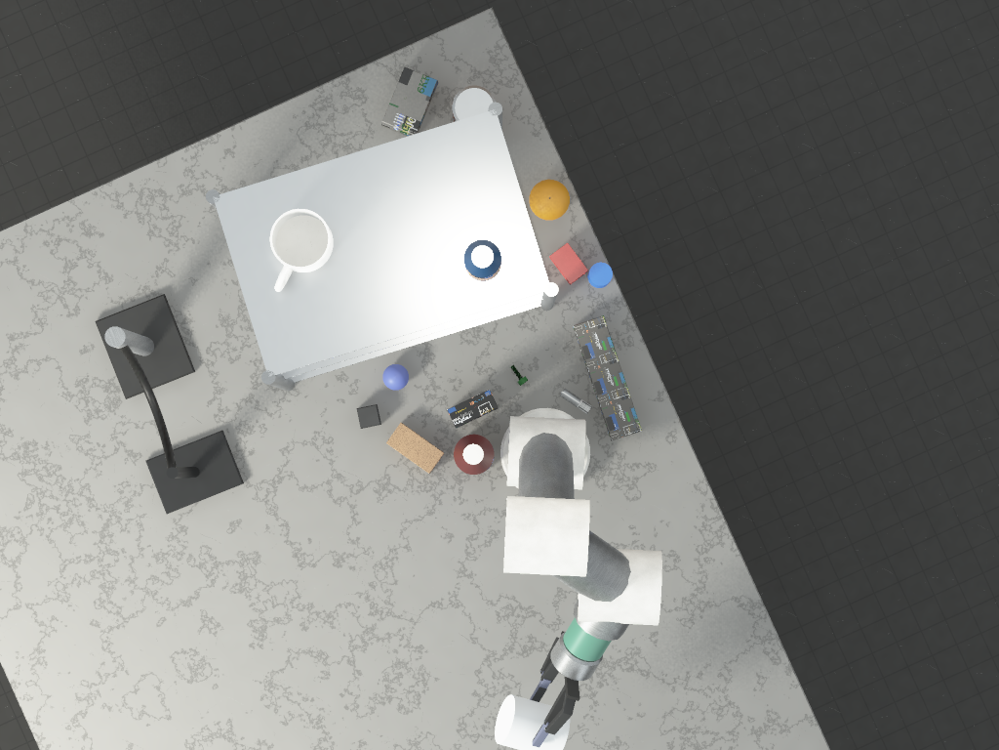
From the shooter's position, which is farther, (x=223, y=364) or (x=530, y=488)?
(x=223, y=364)

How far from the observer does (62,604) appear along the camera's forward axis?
4.932m

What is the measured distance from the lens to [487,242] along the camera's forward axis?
14.490 ft

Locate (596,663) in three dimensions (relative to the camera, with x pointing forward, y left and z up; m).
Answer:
(4.606, -0.138, -0.410)

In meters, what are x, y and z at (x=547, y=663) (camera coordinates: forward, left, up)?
(4.720, -0.070, -0.420)

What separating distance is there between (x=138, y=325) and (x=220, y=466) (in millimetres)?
248

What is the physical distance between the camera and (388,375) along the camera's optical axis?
16.092ft

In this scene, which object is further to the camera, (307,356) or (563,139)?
(563,139)

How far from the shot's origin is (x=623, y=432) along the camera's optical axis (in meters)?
4.898

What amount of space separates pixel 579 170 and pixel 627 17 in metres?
0.282

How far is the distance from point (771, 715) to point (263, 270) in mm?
1075

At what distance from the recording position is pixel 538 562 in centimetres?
437.4

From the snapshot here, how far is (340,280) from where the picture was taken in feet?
14.834

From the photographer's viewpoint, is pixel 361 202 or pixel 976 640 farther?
pixel 976 640

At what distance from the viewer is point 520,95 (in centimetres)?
495.3

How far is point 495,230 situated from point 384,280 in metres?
0.169

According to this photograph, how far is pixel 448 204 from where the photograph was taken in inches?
178.11
